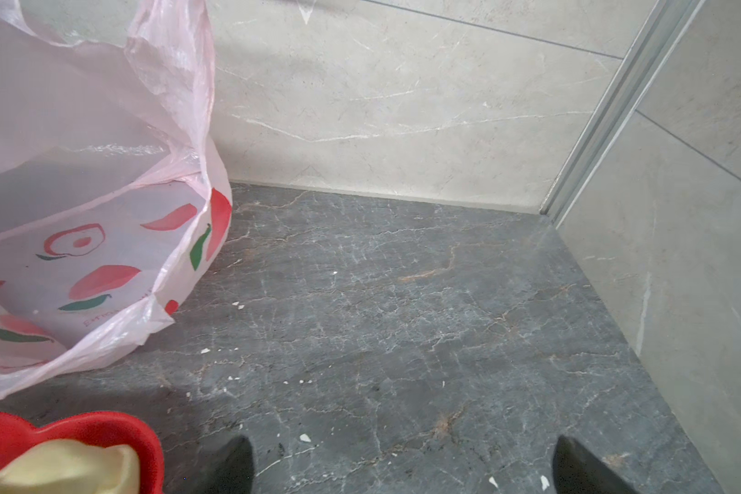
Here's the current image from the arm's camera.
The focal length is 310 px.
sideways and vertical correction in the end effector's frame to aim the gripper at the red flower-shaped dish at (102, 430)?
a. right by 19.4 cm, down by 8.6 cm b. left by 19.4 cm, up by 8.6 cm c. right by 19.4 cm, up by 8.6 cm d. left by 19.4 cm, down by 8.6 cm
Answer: d. left by 19.4 cm, down by 8.6 cm
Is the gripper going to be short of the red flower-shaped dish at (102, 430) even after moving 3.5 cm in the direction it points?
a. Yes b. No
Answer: a. Yes
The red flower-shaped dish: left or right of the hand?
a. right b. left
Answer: b. left
